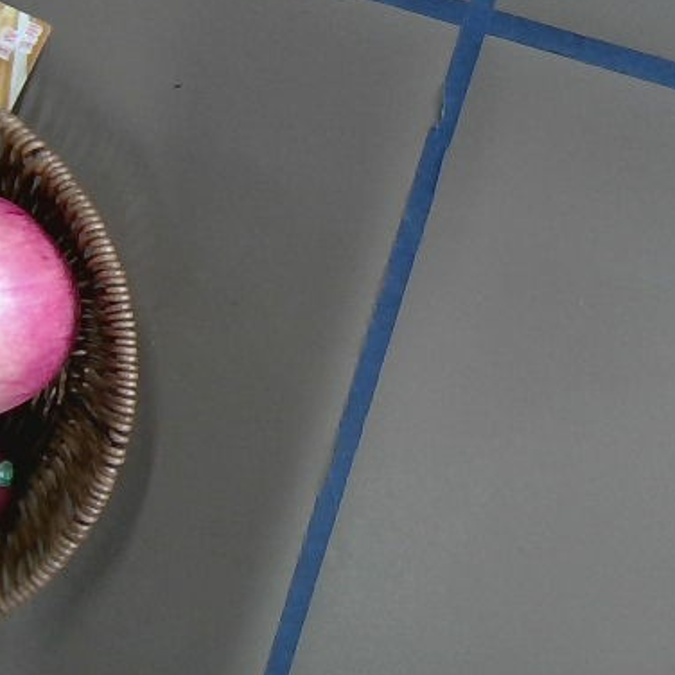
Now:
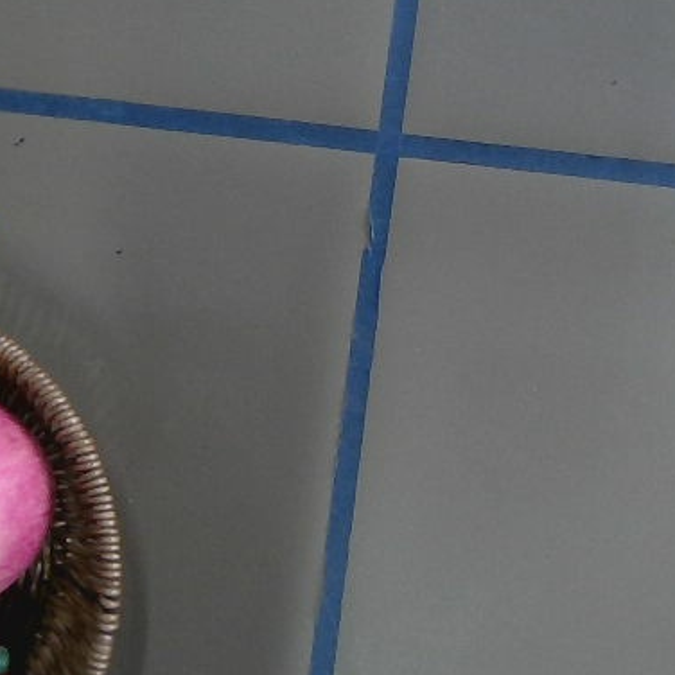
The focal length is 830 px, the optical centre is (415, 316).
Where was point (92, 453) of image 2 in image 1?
[122, 285]
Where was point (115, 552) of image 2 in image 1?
[131, 388]
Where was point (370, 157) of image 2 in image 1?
[455, 29]
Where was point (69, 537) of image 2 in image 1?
[87, 367]
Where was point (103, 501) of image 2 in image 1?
[126, 336]
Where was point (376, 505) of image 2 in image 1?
[397, 391]
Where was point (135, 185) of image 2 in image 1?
[204, 18]
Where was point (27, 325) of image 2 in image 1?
[74, 146]
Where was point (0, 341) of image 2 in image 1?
[45, 155]
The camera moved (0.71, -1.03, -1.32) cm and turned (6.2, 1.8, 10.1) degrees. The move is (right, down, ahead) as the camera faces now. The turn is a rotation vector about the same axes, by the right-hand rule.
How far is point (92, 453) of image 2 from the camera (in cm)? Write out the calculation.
Match in image 1: (122, 285)
Lens distortion: small
Corrected for the turn = (122, 285) rotated by (-6.2, -1.8, -10.1) degrees = (98, 430)
Shift in y = 430 − 453 = -23 px
Pixels from centre = 430 − 316 = 114 px
Depth = (focal length × move down − pixels from centre × move ahead) / shift = (830 × (-1.03) − 114 × (-1.32)) / (-23) = (-854.9 − (-150.48)) / (-23) = -704.42 / (-23) = 30.6 cm
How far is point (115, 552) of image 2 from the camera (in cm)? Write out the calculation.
Match in image 1: (131, 388)
Lens distortion: small
Corrected for the turn = (131, 388) rotated by (-6.2, -1.8, -10.1) degrees = (122, 534)
Shift in y = 534 − 552 = -18 px
Pixels from centre = 534 − 316 = 218 px
Depth = (focal length × move down − pixels from centre × move ahead) / shift = (830 × (-1.03) − 218 × (-1.32)) / (-18) = (-854.9 − (-287.76)) / (-18) = -567.14 / (-18) = 31.5 cm
